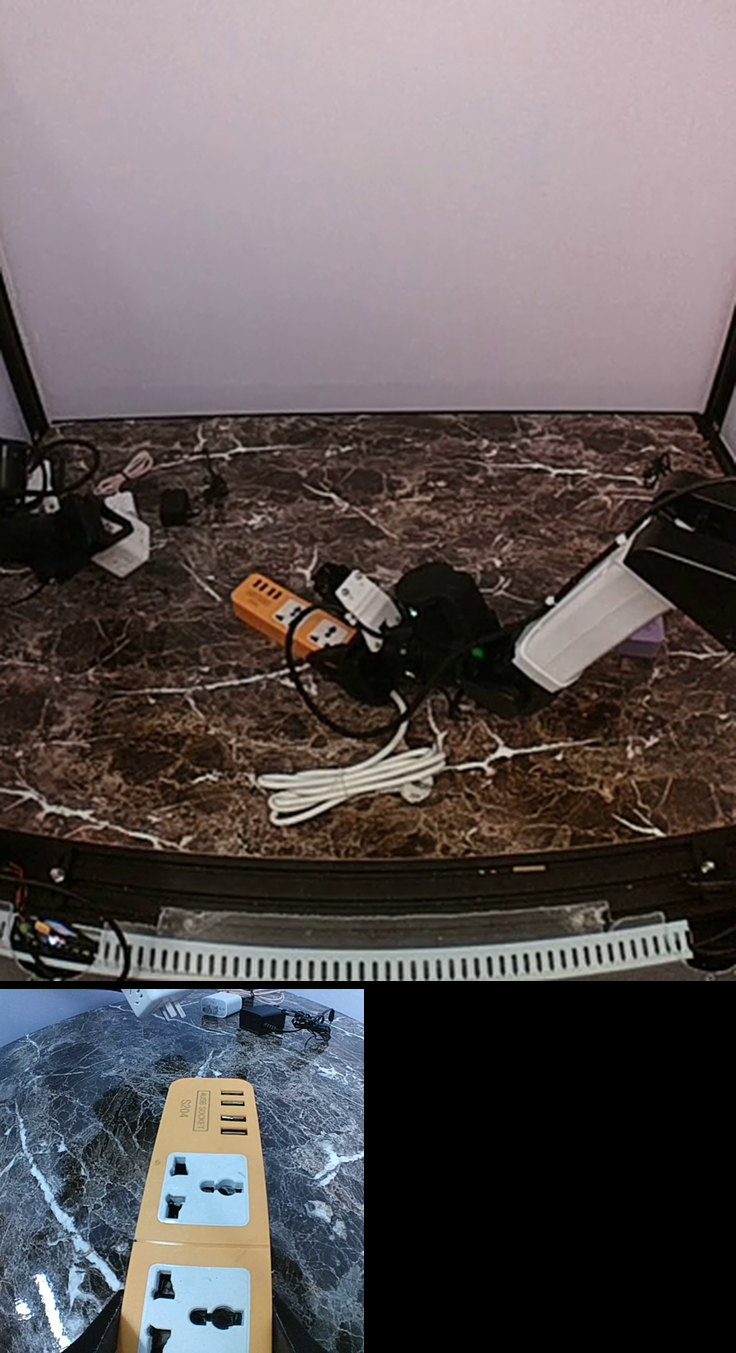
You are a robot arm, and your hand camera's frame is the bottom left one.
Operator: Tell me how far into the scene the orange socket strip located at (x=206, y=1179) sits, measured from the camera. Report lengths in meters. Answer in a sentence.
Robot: The z-distance from the camera to the orange socket strip located at (x=206, y=1179) is 0.10 meters.
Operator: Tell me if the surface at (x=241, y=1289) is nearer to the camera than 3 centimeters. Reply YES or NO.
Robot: NO
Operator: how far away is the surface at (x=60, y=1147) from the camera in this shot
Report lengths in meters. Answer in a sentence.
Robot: Along the camera's viewing axis, the surface at (x=60, y=1147) is 0.17 meters out.
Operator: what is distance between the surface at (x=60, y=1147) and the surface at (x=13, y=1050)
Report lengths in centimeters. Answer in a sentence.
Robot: The vector from the surface at (x=60, y=1147) to the surface at (x=13, y=1050) has a length of 30 centimeters.
